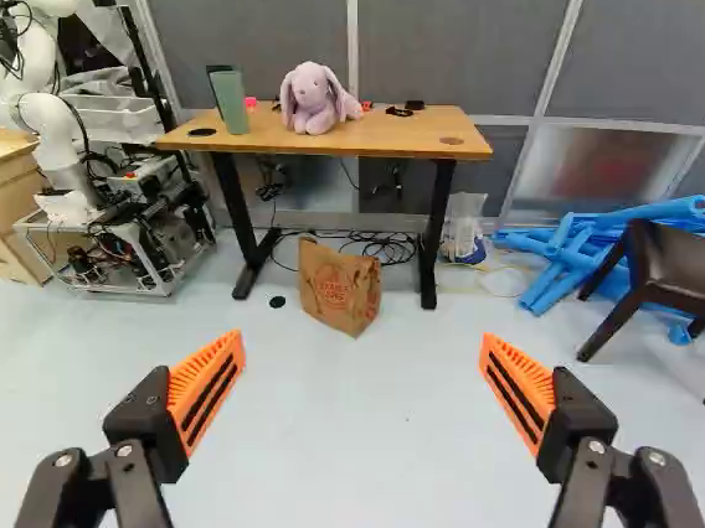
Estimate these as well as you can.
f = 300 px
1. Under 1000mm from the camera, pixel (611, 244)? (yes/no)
No.
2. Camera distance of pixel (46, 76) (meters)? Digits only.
0.973
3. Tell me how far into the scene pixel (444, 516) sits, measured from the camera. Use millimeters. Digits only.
741
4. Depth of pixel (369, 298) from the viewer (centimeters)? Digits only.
116.7
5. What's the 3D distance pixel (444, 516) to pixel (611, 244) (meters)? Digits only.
1.478
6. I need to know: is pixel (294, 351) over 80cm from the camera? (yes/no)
Yes.
